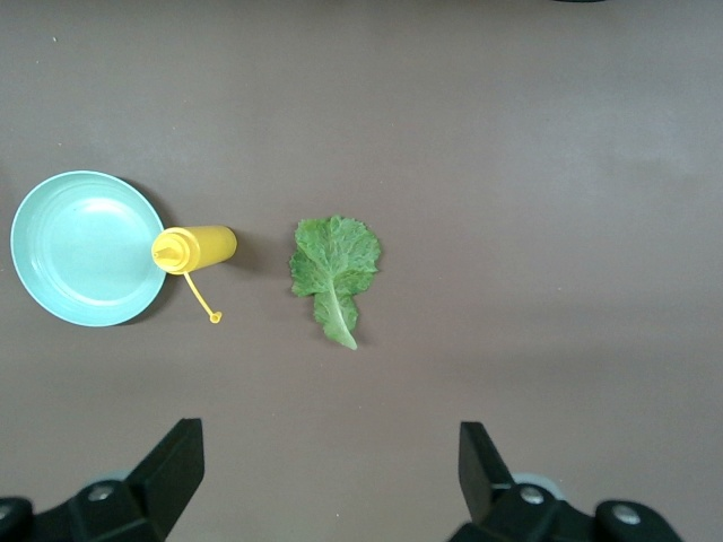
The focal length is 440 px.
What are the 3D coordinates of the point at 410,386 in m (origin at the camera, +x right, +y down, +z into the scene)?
(0.064, 0.157, 0.602)

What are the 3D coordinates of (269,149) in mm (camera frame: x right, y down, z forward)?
(-121, -158, 557)

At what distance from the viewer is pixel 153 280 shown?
56.7 centimetres

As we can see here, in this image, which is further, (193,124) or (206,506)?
(206,506)

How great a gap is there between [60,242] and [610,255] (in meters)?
0.72

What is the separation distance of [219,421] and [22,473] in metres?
0.30

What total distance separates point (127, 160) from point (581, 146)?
583mm

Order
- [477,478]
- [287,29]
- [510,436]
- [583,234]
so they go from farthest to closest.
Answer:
[510,436], [583,234], [287,29], [477,478]

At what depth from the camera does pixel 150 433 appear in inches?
24.12

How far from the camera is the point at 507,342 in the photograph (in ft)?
1.95

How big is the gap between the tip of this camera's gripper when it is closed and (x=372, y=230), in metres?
0.42

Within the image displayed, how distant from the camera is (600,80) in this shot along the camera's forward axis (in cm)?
54.4

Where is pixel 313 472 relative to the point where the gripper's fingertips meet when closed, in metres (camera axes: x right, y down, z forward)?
(-0.062, 0.225, 0.457)

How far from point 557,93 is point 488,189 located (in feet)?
0.48

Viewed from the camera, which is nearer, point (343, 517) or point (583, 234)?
point (583, 234)

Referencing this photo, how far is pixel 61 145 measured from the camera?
557 millimetres

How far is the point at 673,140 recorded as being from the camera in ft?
1.82

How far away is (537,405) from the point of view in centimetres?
60.6

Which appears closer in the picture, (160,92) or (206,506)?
(160,92)

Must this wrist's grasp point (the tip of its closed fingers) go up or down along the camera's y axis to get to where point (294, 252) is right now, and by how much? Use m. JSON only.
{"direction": "up", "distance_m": 0.087}

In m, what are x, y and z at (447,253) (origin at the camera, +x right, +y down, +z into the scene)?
(0.110, -0.026, 0.576)

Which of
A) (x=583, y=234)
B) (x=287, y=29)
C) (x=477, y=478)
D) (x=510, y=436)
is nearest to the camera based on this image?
(x=477, y=478)

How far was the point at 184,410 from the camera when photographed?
60.8 cm

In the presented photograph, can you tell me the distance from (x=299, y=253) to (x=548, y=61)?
1.297 feet

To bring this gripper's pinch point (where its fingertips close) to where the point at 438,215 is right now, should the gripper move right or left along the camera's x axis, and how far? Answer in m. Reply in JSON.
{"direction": "right", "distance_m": 0.107}

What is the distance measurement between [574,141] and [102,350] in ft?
2.25

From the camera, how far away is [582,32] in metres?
0.54
